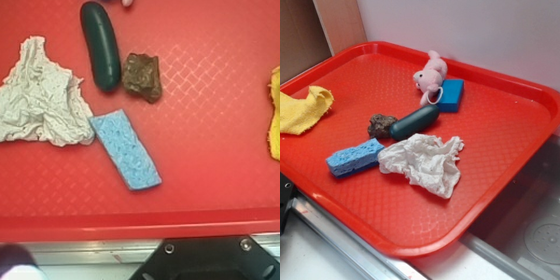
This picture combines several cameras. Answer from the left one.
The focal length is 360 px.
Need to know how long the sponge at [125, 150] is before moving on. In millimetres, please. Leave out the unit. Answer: 67
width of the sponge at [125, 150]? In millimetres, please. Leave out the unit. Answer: 27
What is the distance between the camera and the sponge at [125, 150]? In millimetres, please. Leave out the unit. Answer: 277
